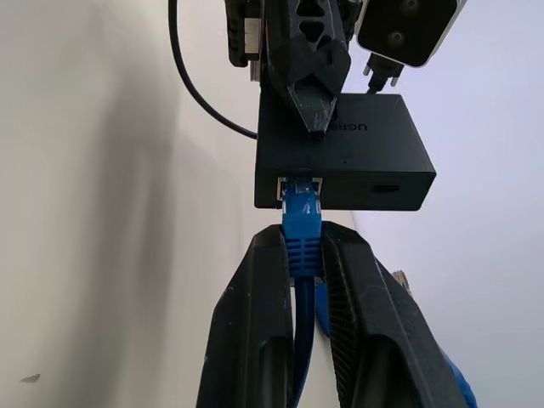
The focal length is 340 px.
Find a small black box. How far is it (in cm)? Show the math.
Pixel: (371, 161)
Endpoints: (257, 148), (428, 156)
Size in pixels = √((428 - 257)² + (156 - 148)²) = 171 px
Actual size ≈ 5.6 cm
Depth = focal length × actual size / size in pixels = 340 × 5.6 / 171 = 11.1 cm
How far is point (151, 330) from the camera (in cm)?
19.6
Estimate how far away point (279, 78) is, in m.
0.118
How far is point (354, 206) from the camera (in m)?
0.116
